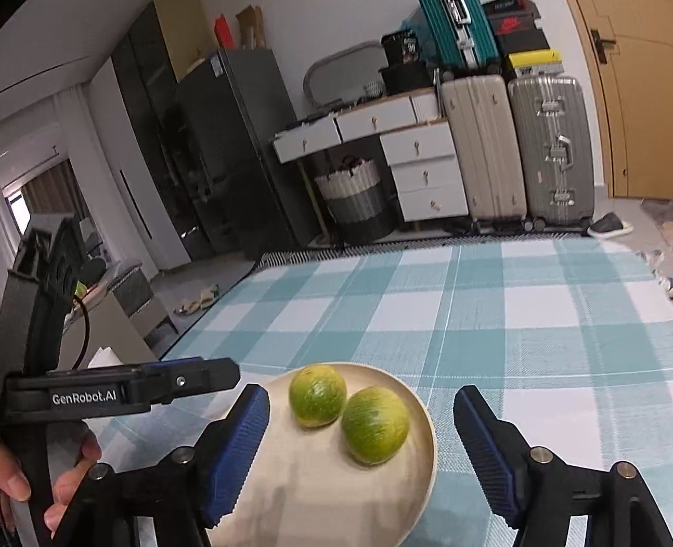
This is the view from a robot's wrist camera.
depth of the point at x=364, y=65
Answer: 1.79 metres
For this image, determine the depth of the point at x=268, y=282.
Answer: 0.63 metres
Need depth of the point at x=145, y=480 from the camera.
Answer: 0.06 metres
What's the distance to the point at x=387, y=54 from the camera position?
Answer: 1.42 metres
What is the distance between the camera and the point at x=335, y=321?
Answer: 0.44 metres
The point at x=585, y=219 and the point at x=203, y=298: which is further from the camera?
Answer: The point at x=203, y=298
